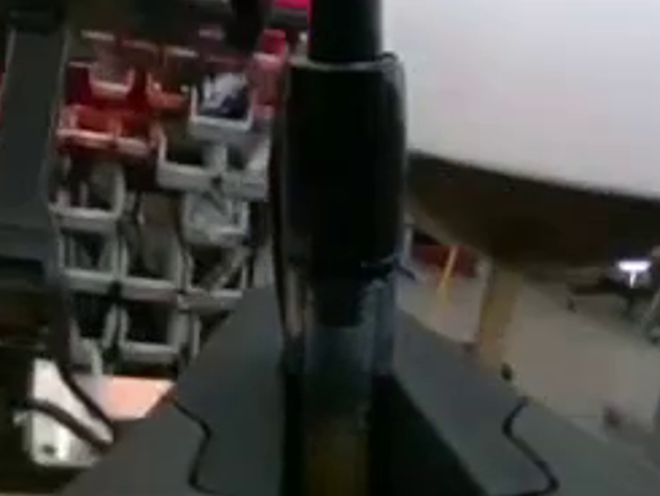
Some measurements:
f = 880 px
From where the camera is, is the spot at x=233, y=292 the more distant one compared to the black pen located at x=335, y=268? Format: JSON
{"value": true}
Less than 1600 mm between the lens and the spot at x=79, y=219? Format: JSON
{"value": false}
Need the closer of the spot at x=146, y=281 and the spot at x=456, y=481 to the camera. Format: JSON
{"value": "spot at x=456, y=481"}
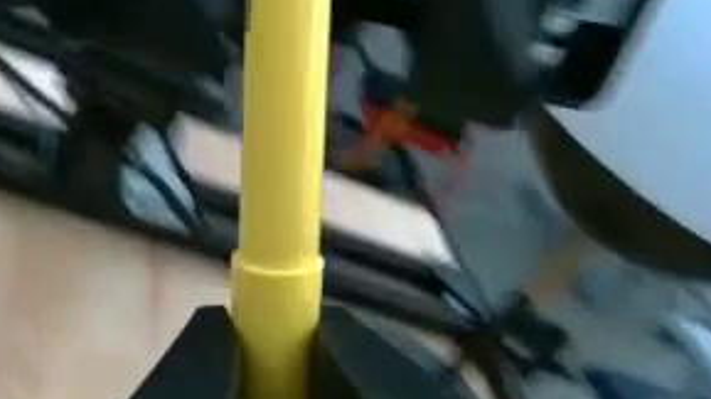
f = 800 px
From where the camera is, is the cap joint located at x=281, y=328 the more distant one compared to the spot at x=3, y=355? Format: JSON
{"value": false}
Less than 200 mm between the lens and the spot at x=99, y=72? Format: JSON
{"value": false}
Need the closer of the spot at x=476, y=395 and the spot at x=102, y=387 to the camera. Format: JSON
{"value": "spot at x=102, y=387"}
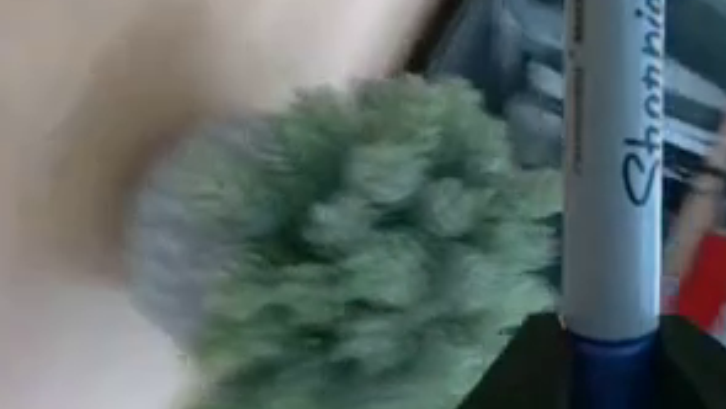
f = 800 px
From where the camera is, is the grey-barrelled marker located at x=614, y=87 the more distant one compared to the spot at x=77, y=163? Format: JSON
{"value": false}
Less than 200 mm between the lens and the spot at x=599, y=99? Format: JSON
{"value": true}
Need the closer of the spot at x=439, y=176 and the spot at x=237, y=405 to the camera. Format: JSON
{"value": "spot at x=237, y=405"}
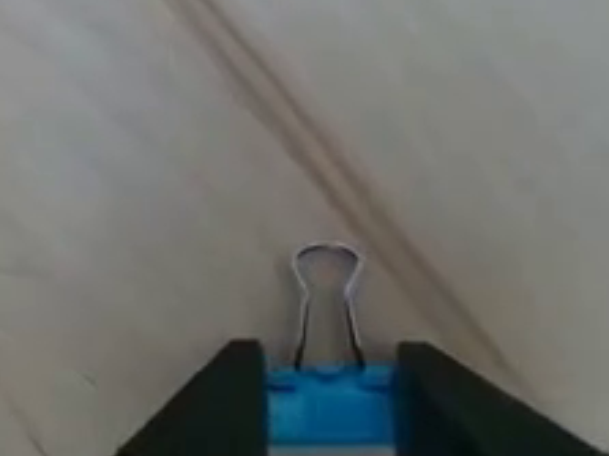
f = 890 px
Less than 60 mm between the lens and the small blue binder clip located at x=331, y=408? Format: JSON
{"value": false}
